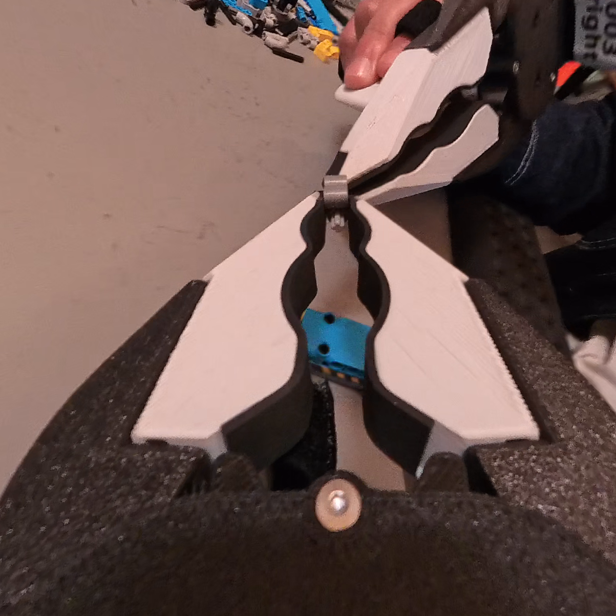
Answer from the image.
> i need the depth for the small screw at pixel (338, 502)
5.8 centimetres.
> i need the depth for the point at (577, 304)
43.3 centimetres.
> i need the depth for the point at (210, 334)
8.5 centimetres.
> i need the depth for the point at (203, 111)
24.6 centimetres.
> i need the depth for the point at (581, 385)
7.1 centimetres.
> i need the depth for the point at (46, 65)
20.5 centimetres.
